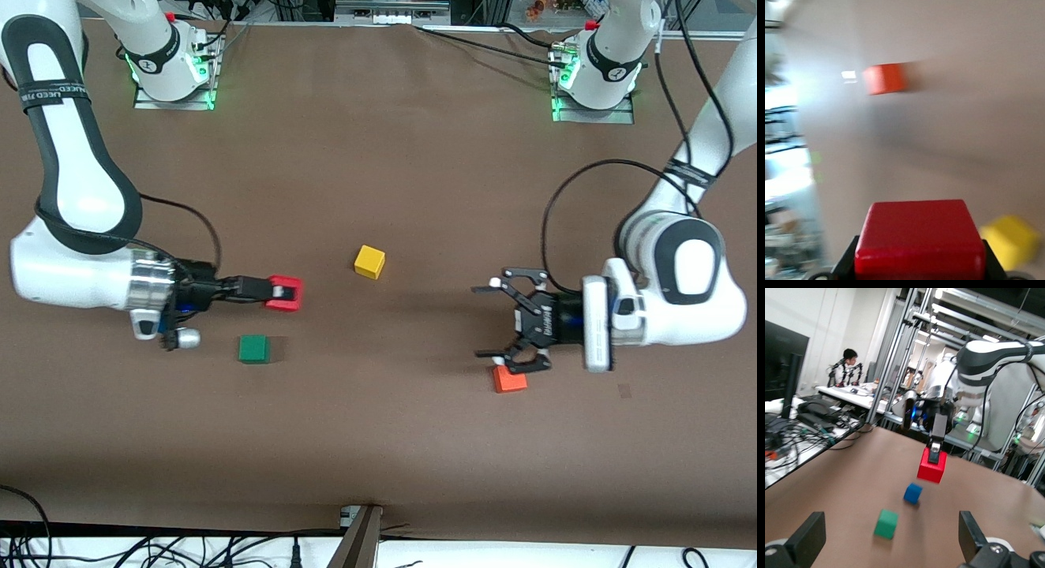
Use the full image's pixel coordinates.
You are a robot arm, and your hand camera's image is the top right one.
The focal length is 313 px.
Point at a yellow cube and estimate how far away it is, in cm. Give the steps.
Pixel: (1010, 240)
Endpoints: (999, 217), (1029, 261)
Span in the image = sqrt((1029 - 999)^2 + (261 - 217)^2) = 53 px
Real span ≈ 7.3 cm
Depth = focal length * real span / span in the image = 313 * 7.3 / 53 = 43.1 cm
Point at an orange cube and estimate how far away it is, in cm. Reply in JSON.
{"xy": [884, 78], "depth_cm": 57.1}
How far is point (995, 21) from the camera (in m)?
0.39
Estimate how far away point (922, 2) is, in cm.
49.7
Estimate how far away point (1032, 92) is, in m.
0.37
